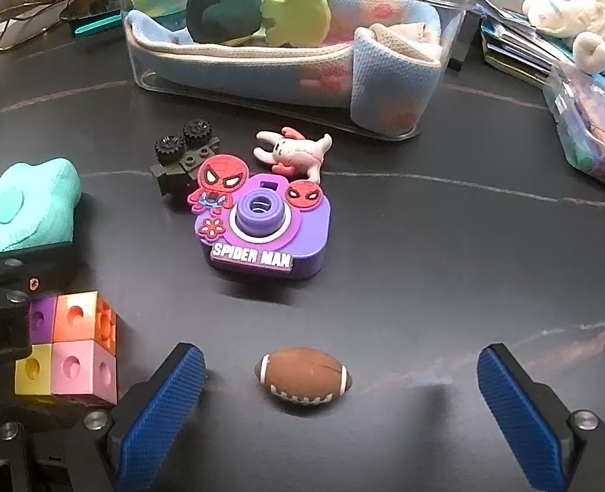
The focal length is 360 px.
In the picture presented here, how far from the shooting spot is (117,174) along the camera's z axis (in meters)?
0.179

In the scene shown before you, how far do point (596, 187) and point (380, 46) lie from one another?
0.198m

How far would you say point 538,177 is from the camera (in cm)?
19.7

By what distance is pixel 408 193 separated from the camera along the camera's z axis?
0.179m

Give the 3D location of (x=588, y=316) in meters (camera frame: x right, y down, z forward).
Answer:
(0.149, 0.038, 0.138)

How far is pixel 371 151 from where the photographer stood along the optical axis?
197 millimetres

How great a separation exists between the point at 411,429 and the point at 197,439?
0.256 feet

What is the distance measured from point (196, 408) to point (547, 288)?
0.171 meters

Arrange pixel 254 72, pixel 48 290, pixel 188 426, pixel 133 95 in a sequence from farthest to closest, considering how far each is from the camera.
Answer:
1. pixel 133 95
2. pixel 254 72
3. pixel 48 290
4. pixel 188 426

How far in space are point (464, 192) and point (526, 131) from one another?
0.114 m

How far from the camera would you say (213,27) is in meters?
0.220

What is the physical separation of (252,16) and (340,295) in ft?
0.709

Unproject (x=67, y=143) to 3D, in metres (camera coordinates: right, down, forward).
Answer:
(-0.164, -0.068, 0.196)

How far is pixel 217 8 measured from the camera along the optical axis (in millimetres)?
210

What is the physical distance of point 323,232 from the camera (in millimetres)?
140

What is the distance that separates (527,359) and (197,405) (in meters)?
0.138

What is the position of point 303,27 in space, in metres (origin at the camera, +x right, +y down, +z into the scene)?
(-0.004, -0.167, 0.235)

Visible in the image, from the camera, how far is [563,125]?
0.730 feet

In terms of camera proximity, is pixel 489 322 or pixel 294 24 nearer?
pixel 489 322

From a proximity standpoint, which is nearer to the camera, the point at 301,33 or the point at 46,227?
the point at 46,227

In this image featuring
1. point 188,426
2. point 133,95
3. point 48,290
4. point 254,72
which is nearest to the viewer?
point 188,426

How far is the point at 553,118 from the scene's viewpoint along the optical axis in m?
0.250

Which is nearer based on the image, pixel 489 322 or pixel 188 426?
pixel 188 426
